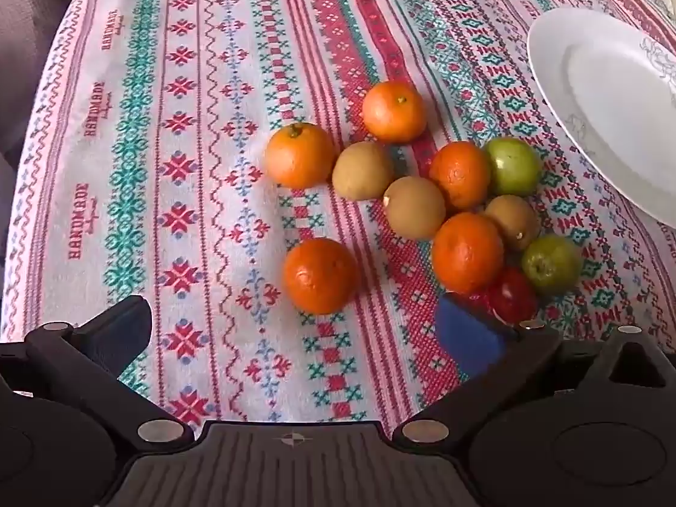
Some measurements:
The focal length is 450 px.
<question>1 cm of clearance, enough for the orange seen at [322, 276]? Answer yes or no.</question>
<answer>no</answer>
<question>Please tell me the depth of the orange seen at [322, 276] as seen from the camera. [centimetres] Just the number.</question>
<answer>16.6</answer>
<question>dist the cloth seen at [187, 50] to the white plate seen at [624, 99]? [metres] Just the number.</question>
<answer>0.301</answer>
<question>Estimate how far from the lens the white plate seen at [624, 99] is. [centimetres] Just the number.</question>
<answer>25.2</answer>
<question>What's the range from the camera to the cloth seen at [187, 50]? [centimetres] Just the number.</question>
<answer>26.8</answer>
